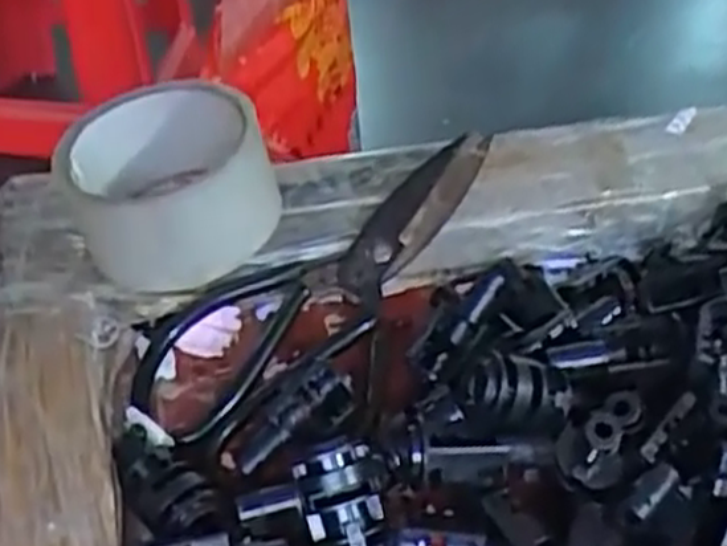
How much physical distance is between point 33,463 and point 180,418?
0.207ft

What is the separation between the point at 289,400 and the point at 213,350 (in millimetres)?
66

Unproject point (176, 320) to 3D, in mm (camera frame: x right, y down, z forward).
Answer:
(-79, 20, 434)

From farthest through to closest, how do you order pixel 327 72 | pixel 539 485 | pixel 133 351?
pixel 327 72 → pixel 133 351 → pixel 539 485

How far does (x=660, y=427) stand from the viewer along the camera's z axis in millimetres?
351

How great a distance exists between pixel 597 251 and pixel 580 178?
0.120ft

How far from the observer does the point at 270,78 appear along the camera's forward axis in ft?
2.59

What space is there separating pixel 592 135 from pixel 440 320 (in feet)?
0.48

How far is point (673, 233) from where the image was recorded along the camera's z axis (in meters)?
0.48

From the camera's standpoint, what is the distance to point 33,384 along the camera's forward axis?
1.292 ft

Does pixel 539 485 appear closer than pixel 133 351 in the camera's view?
Yes

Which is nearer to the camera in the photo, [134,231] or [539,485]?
[539,485]

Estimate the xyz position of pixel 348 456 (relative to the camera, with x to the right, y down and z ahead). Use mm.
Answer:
(-5, 62, 349)

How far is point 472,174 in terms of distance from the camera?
47.9 cm

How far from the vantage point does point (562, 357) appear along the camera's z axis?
0.39 meters

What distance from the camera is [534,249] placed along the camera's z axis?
47.6 centimetres

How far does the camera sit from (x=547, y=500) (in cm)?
37.6

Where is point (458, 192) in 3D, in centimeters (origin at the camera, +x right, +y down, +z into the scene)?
(4.4, -3.7, 47.0)

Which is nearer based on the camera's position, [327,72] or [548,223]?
[548,223]

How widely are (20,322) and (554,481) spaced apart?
9.08 inches

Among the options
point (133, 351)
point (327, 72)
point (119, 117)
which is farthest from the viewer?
point (327, 72)

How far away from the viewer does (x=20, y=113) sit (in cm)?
169.8

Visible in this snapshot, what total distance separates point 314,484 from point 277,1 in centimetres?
60.1
